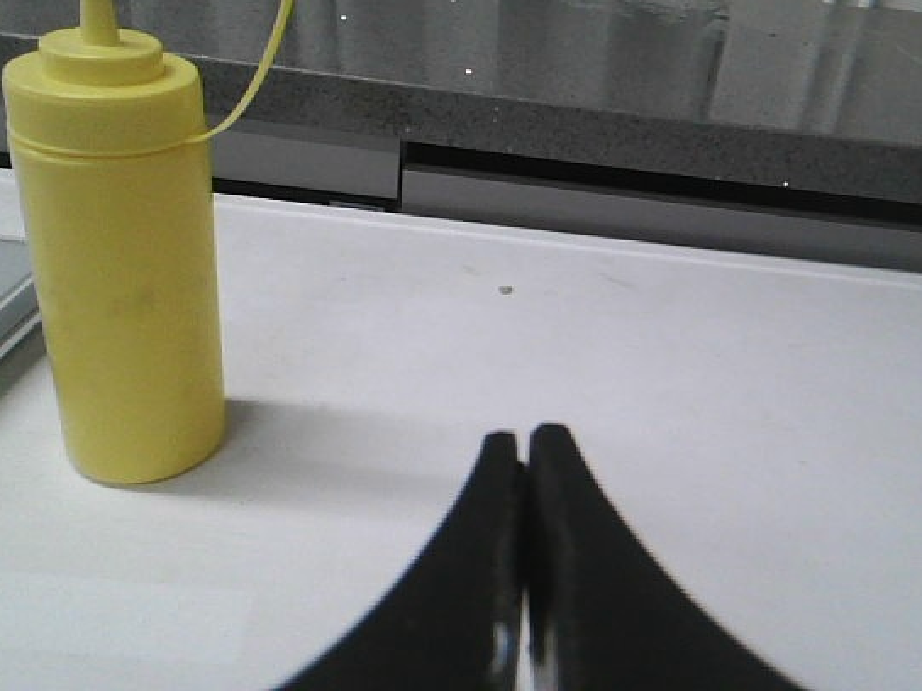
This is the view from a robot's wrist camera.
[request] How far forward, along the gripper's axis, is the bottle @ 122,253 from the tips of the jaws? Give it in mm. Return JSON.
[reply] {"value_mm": 174}
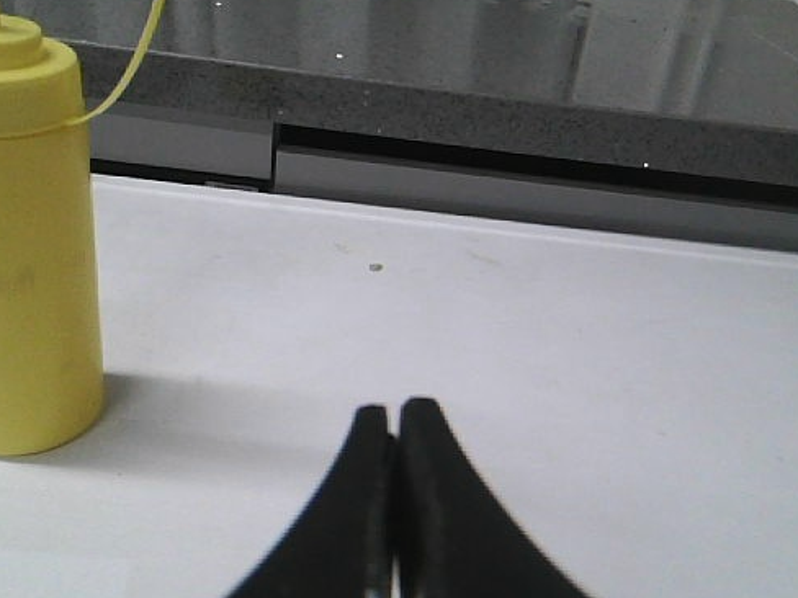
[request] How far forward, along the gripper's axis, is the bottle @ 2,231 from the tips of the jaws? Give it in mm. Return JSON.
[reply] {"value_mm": 173}
